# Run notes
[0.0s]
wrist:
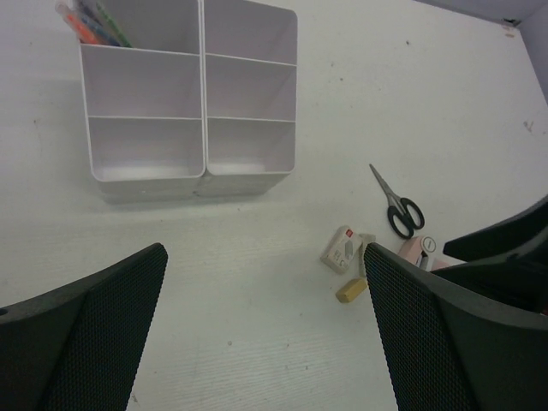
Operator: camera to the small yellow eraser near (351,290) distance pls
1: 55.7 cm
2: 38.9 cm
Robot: 2
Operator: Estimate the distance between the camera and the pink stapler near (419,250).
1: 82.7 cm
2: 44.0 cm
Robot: 2
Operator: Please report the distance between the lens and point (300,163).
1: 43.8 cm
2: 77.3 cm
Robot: 1
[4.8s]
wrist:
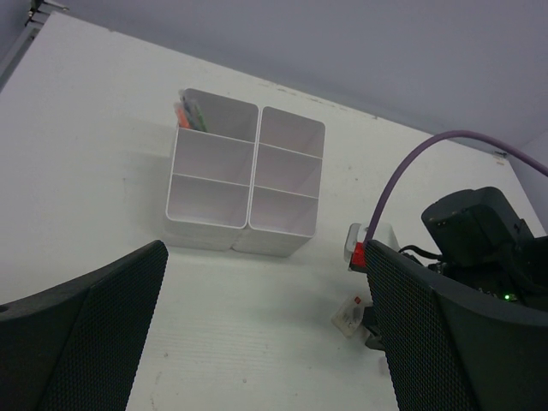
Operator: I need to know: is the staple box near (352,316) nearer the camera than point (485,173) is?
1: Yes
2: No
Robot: 1
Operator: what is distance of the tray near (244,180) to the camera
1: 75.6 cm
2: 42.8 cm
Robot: 2
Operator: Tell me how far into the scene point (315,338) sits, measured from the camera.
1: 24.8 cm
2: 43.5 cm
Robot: 2
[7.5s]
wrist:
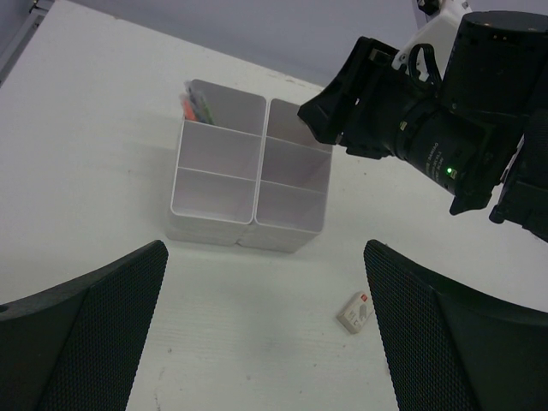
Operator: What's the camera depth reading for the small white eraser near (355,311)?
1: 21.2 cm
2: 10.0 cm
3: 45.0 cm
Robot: 3
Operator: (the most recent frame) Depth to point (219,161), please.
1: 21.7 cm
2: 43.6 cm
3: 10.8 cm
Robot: 2
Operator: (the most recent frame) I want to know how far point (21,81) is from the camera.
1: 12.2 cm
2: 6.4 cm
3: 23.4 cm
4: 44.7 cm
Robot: 4
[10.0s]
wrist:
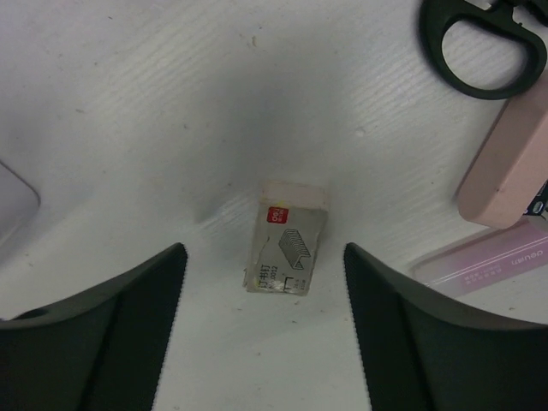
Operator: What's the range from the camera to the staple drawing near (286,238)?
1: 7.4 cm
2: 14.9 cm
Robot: 2
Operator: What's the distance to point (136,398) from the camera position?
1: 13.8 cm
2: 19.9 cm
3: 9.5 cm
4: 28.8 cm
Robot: 3
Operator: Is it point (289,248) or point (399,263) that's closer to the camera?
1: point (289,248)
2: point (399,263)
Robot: 1
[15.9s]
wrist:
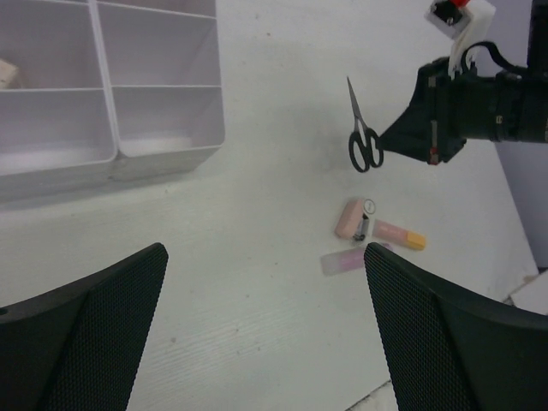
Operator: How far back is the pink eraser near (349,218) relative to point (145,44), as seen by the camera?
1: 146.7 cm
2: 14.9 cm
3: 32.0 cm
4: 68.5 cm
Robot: 2
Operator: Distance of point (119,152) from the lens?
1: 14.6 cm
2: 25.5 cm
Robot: 2
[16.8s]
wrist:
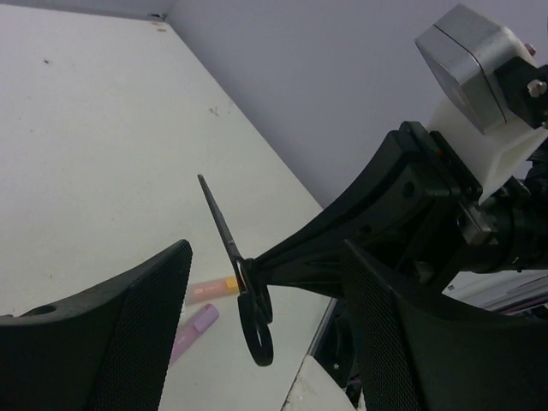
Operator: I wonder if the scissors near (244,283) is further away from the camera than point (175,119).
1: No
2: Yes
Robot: 1
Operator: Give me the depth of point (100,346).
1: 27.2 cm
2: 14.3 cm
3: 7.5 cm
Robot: 3
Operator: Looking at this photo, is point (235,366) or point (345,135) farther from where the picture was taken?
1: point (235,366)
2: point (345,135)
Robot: 2
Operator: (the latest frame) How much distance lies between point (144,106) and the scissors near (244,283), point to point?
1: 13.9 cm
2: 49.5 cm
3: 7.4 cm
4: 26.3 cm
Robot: 2
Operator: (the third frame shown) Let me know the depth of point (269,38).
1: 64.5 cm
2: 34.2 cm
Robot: 1
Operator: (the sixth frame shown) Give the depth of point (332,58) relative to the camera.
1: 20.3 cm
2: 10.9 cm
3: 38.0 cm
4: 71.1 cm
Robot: 4
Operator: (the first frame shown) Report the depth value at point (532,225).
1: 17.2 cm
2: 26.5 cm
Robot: 2
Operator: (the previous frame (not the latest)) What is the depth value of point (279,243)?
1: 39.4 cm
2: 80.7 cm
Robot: 1
